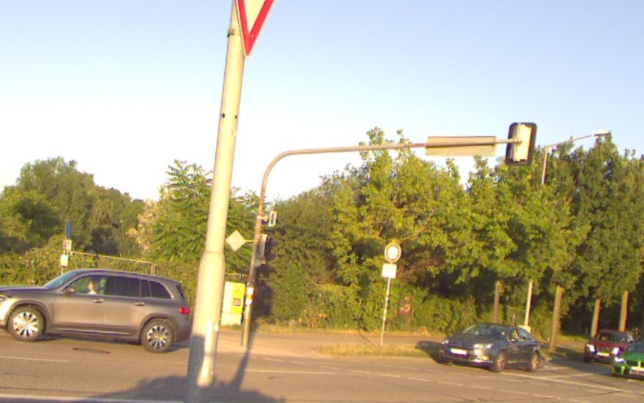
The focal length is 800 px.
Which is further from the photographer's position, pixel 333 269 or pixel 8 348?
pixel 333 269

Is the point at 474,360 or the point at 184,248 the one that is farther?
the point at 184,248

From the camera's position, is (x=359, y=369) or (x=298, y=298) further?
(x=298, y=298)

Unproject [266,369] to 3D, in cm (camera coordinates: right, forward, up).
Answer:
(-117, 1662, -340)

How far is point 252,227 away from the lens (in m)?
31.8

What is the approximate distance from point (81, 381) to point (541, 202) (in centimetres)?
2640

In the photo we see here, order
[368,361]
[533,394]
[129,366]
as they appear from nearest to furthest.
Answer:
[129,366], [533,394], [368,361]

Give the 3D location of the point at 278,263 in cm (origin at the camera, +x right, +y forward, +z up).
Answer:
(-184, 3286, -247)

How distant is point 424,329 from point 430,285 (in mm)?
2221

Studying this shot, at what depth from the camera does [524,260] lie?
1413 inches

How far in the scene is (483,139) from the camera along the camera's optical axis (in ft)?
65.5

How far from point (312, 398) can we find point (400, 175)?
22.0m

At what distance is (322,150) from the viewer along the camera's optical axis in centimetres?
2182

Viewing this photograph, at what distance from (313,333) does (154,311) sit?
1453cm

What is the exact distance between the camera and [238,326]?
88.1 ft

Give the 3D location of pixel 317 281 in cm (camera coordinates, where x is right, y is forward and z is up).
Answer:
(-28, 4035, -385)

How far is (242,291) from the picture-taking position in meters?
27.4

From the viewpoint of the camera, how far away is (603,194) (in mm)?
41301

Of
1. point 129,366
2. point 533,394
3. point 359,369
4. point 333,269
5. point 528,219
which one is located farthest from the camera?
point 333,269

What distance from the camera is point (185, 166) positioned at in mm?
32779

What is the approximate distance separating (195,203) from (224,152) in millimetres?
27889

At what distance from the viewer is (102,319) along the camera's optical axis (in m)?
16.5

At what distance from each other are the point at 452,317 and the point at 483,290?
6.64 m
